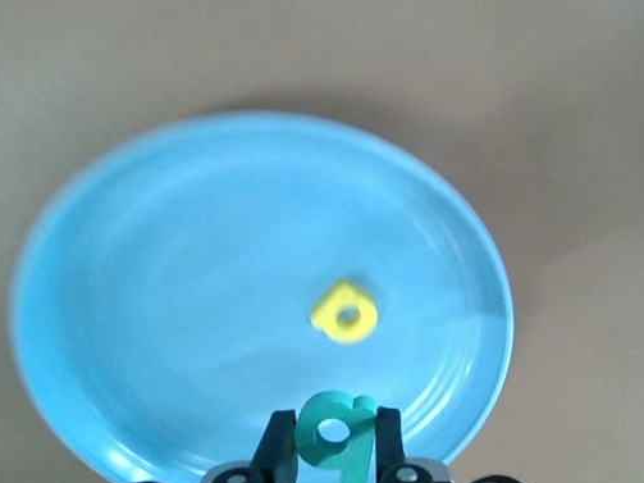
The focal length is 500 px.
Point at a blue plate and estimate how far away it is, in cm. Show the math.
Position in the image: (173, 276)
Endpoints: (11, 330), (503, 265)
Size in the image = √((503 - 11)² + (330 - 265)²) = 496 px
Physical size ≈ 18.9 cm
Depth = focal length × physical size / size in the image = 500 × 18.9 / 496 = 19.1 cm
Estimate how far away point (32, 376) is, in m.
0.195
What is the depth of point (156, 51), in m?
0.172
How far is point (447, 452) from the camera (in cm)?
23.3
